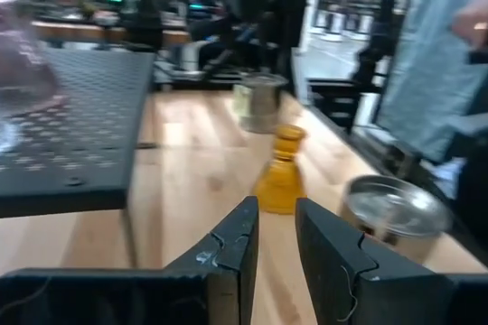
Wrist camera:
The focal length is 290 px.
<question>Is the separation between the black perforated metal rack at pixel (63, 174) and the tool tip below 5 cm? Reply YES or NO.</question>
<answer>NO</answer>
